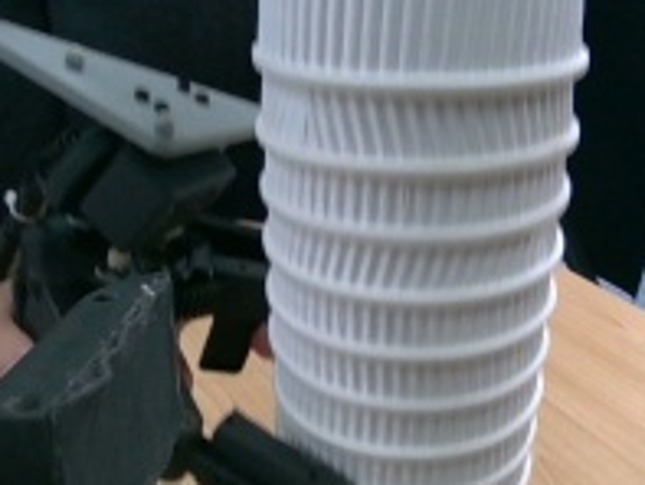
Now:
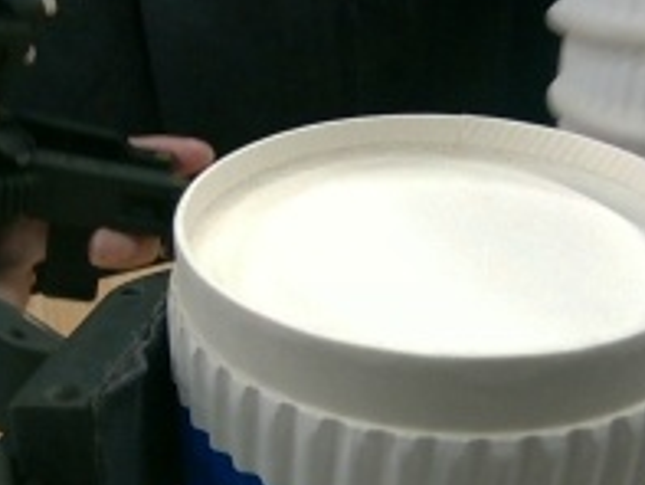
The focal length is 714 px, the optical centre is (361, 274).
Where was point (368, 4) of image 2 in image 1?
hidden
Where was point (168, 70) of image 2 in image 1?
hidden
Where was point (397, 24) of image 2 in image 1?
hidden
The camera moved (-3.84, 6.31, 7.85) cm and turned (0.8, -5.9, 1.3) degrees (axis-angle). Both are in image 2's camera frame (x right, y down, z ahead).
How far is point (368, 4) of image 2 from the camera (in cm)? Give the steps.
Same point in image 1: hidden, so can't triangulate
Depth ≈ 126.4 cm
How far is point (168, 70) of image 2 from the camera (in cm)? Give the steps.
Same point in image 1: hidden, so can't triangulate
Depth ≈ 118.8 cm
